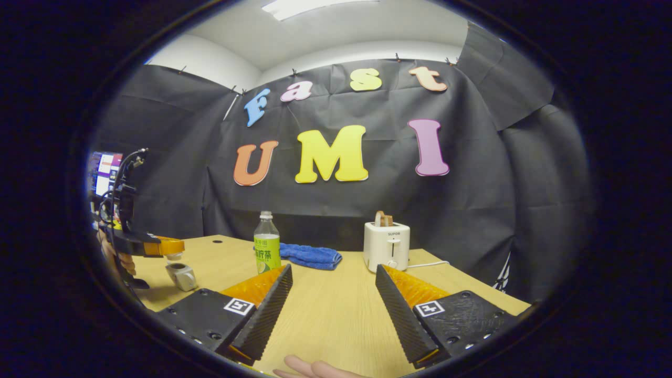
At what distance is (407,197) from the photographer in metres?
0.641

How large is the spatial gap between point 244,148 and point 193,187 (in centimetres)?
53.0

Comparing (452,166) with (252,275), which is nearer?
(252,275)

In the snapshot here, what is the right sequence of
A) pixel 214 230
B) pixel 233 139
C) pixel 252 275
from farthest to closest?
pixel 233 139, pixel 214 230, pixel 252 275

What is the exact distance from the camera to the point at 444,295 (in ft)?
0.244

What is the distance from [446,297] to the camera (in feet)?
0.210

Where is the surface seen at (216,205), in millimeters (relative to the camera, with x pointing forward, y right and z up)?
(976, -876, -100)

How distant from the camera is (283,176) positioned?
2.772 ft

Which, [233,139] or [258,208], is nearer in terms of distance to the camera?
[258,208]

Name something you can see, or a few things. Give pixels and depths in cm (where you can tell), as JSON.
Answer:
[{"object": "bottle", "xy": [267, 244], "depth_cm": 32.5}, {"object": "small white teapot", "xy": [181, 275]}, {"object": "white lid", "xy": [172, 256]}]

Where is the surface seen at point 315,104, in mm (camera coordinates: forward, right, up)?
(874, -134, 604)

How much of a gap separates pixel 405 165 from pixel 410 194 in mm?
139

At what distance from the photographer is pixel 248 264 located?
1.558 ft

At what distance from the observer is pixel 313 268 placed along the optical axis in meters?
0.501

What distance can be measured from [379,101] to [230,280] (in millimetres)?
1064

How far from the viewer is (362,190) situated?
0.703 m

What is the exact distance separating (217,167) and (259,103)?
666 millimetres

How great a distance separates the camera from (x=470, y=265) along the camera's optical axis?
0.481 metres
